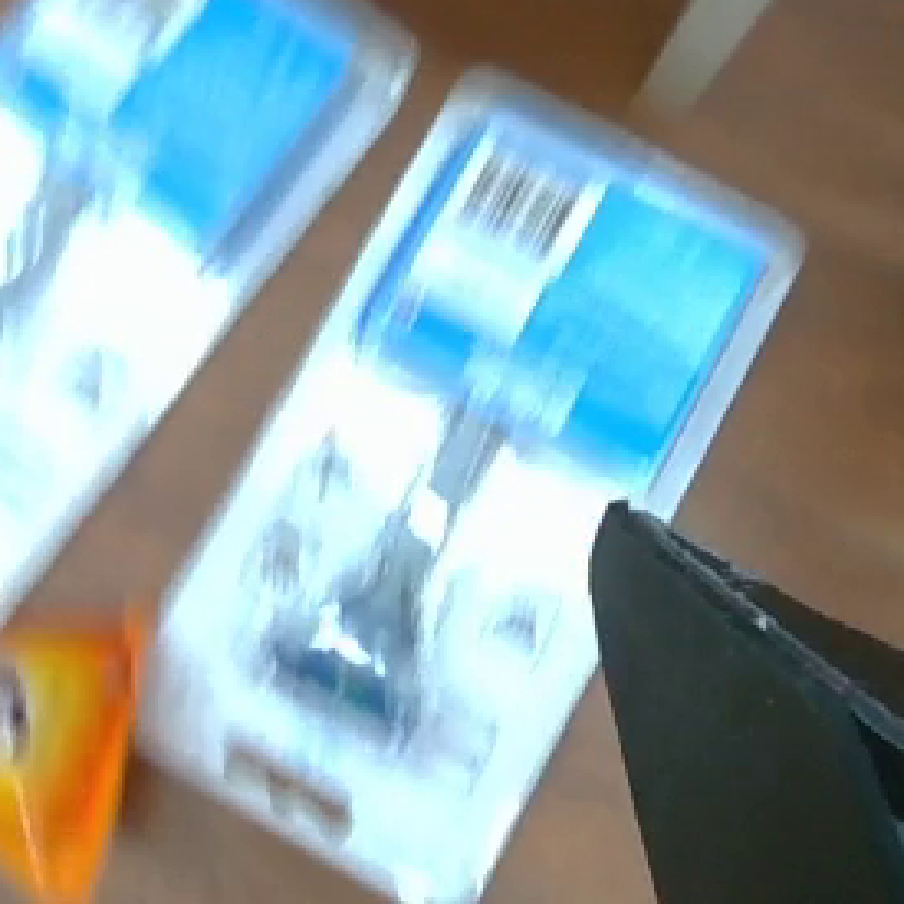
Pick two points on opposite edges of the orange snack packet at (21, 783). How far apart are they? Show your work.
Physical size ≈ 5.8 cm
Edges: (6, 870), (48, 627)
Size in the image = √((48 - 6)² + (870 - 627)²) = 247 px
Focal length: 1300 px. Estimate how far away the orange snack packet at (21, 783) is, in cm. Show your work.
Depth = focal length × physical size / size in the image = 1300 × 5.8 / 247 = 30.5 cm
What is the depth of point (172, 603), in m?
0.340
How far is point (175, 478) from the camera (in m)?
0.347
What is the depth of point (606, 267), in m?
0.326
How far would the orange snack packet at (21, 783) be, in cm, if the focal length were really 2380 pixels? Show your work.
Depth = focal length × physical size / size in the image = 2380 × 5.8 / 247 = 55.9 cm
